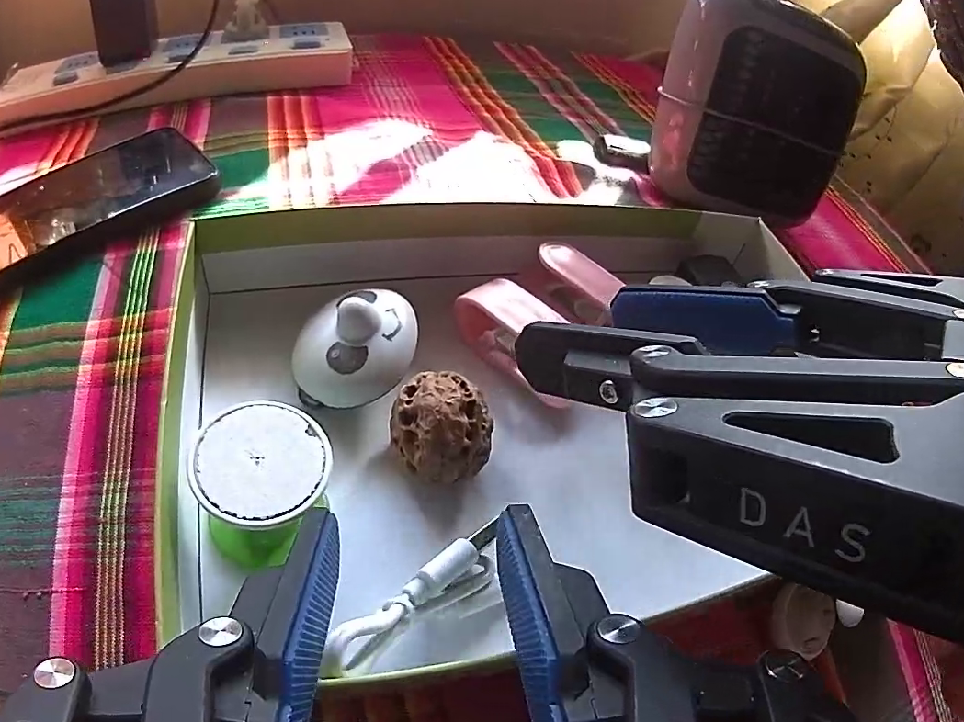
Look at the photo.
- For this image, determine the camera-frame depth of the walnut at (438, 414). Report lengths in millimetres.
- The camera is 146 mm from the walnut at (438, 414).
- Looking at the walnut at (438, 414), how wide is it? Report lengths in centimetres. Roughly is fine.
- About 3 cm across.
